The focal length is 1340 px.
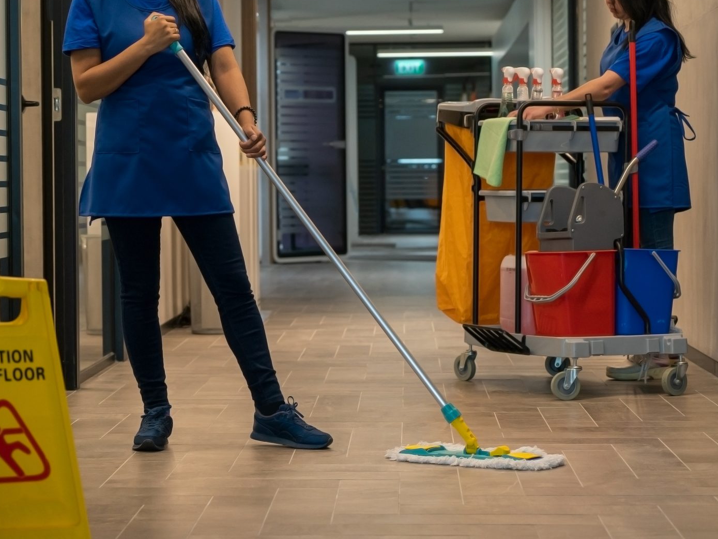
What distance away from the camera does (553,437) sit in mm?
3621

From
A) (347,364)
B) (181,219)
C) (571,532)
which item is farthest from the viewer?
(347,364)

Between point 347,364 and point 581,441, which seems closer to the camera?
point 581,441

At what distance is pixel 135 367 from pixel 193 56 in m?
0.82

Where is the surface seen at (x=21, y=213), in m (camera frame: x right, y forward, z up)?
(-1.04, 4.10, 0.17)

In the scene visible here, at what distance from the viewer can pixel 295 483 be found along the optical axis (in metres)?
3.04

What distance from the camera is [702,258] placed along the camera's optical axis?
5039 mm

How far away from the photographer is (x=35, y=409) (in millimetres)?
2147

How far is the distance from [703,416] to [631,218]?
0.82 m

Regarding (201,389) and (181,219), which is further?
(201,389)

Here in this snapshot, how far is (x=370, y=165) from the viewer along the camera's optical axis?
1979cm

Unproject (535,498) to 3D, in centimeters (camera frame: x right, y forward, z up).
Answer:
(37, 289, -48)

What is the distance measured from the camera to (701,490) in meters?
2.99

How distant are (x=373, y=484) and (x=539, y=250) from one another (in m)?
1.79

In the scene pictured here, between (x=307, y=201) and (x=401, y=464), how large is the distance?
1011cm

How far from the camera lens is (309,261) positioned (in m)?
12.8

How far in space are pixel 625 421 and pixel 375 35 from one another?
49.1 ft

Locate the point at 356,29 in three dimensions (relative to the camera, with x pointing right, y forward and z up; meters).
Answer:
(-0.03, 17.55, 3.16)

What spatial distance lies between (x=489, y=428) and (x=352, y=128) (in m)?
15.6

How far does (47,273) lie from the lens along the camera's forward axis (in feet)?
15.1

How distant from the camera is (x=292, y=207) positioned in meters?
3.38

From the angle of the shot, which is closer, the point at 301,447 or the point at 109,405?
the point at 301,447

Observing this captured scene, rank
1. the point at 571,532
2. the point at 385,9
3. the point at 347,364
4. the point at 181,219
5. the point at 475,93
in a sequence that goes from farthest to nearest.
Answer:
the point at 475,93 > the point at 385,9 > the point at 347,364 > the point at 181,219 > the point at 571,532
